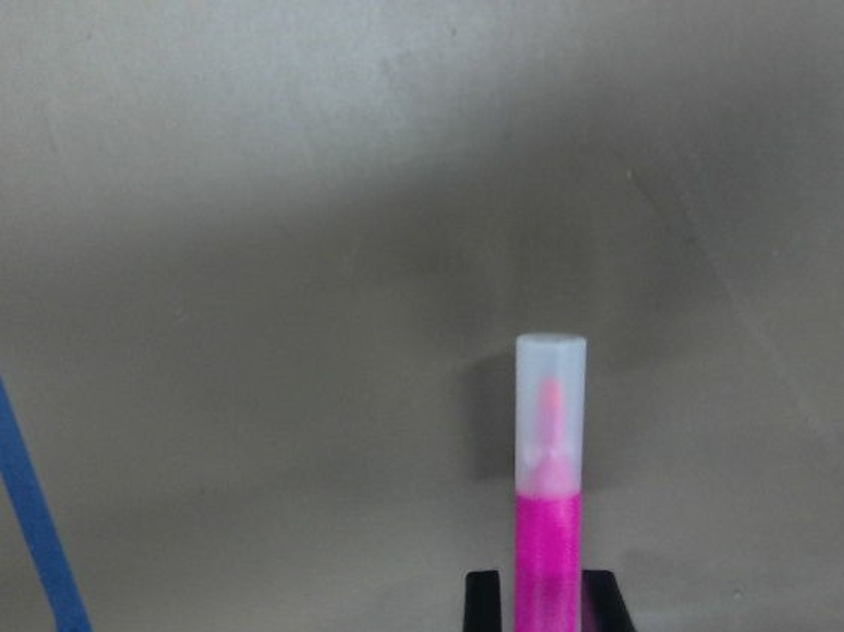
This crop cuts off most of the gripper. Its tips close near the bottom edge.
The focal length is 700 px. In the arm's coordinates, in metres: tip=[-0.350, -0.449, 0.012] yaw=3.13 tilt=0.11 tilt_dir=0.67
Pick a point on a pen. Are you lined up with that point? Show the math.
Pen: at (549, 512)
Where the gripper would land: (539, 603)
Error right in the picture ≈ 0.003 m
Error up in the picture ≈ 0.023 m
Picture right, in the arm's axes = (cos(yaw), sin(yaw)) = (cos(3.13), sin(3.13)) = (-1.000, 0.012)
Picture up, in the arm's axes = (-sin(yaw), cos(yaw)) = (-0.012, -1.000)
Move = error right × picture right + error up × picture up = 0.003 × (-1.000, 0.012) + 0.023 × (-0.012, -1.000) = (-0.003, -0.023) m
Target = tip + move = (-0.350, -0.449) + (-0.003, -0.023) = (-0.353, -0.472) m
Distance to move = √((-0.003)² + (-0.023)²) = 0.023 m
Lined up (within 0.02 m)? 0.023 ≥ 0.02, so no
